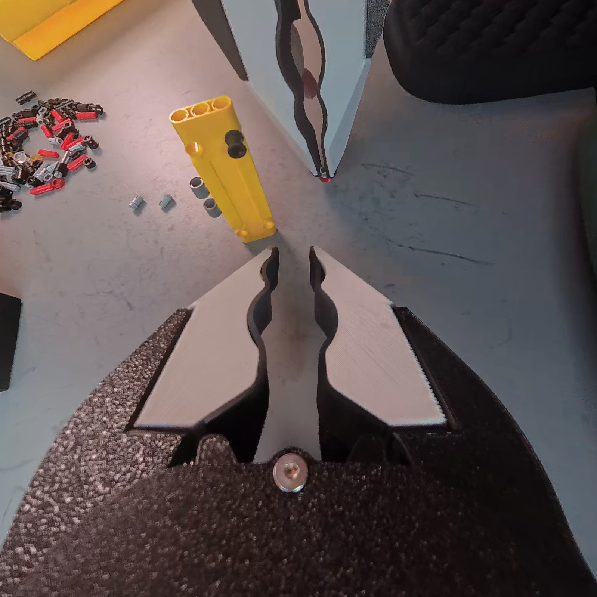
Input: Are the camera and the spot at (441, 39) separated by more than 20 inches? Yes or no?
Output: No.
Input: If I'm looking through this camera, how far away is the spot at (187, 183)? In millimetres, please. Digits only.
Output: 208
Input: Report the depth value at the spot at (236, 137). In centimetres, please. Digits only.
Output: 11.3
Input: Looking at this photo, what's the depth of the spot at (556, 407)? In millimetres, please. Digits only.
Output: 142
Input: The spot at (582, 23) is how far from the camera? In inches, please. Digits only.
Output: 7.2
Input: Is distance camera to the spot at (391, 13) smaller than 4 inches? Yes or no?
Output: No.
